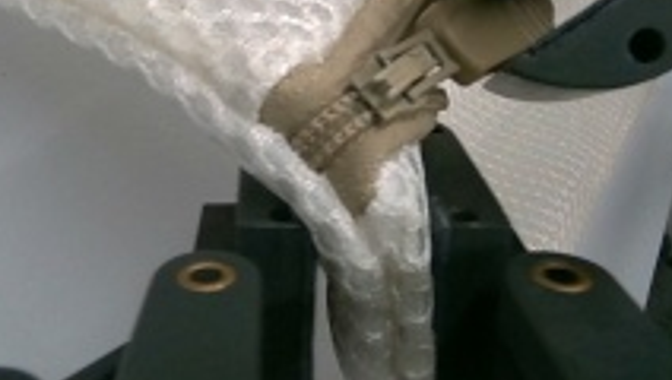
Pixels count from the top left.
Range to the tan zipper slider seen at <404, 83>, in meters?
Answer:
0.074m
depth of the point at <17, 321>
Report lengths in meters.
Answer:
0.106m
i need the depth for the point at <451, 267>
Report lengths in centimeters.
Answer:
7.3cm
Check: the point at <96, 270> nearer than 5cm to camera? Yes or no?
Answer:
No
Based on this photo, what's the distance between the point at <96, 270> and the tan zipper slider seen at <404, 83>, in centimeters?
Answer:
7.0cm
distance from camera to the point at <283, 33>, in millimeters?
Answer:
75mm
